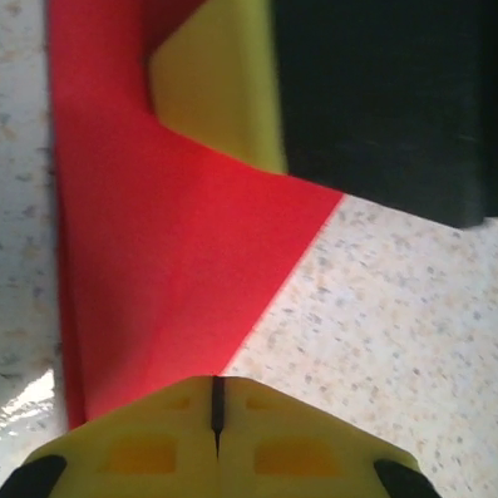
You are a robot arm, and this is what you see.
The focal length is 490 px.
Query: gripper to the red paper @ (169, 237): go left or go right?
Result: Left.
